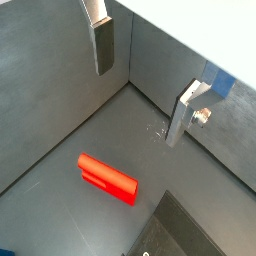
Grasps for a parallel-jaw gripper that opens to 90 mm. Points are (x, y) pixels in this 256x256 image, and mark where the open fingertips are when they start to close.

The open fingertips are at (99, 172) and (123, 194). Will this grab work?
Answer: No

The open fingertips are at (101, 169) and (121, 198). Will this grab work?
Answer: No

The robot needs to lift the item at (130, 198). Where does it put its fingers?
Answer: [[101, 205], [116, 161]]

